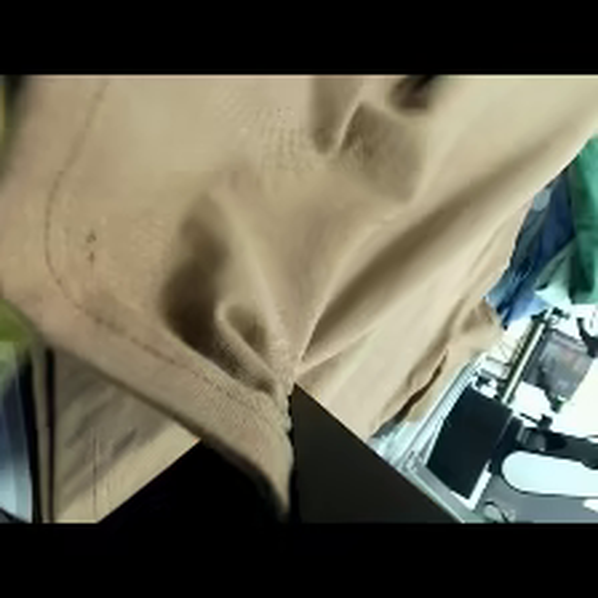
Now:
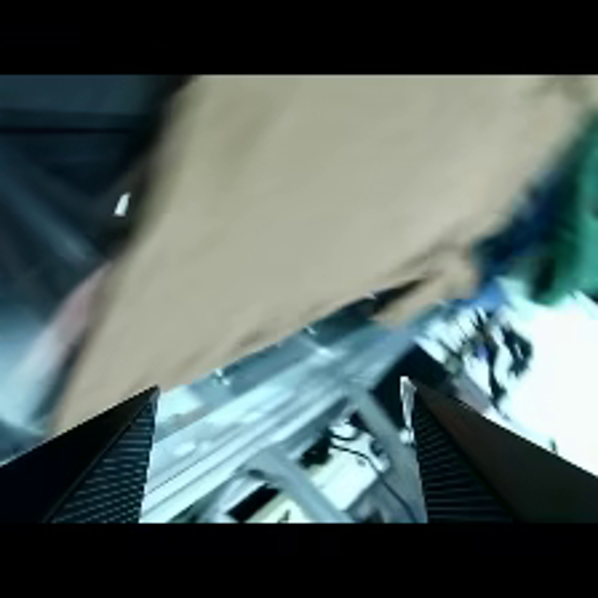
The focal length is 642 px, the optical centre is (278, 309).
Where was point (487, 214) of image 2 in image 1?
[479, 281]
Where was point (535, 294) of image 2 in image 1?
[574, 297]
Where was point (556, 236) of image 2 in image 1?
[574, 238]
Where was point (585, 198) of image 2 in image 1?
[590, 196]
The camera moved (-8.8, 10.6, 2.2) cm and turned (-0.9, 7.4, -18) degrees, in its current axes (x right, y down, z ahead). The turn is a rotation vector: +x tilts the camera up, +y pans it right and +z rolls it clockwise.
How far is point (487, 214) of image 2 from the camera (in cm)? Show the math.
In image 1: (479, 281)
Lens distortion: small
Without the rotation = (479, 281) rotated by (0.9, -7.4, 18) degrees = (393, 321)
Shift in y = 321 − 214 = 107 px
Pixels from centre = 321 − 309 = 12 px
Depth = (focal length × move down − pixels from centre × move ahead) ÷ shift = (642 × 10.6 − 12 × 2.2) ÷ 107 = (6805.2 − 26.4) ÷ 107 = 6778.8 ÷ 107 = 63.4 cm
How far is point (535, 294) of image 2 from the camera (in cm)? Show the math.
In image 1: (574, 297)
Lens distortion: small
Without the rotation = (574, 297) rotated by (0.9, -7.4, 18) degrees = (471, 363)
Shift in y = 363 − 294 = 69 px
Pixels from centre = 363 − 309 = 54 px
Depth = (focal length × move down − pixels from centre × move ahead) ÷ shift = (642 × 10.6 − 54 × 2.2) ÷ 69 = (6805.2 − 118.8) ÷ 69 = 6686.4 ÷ 69 = 96.9 cm
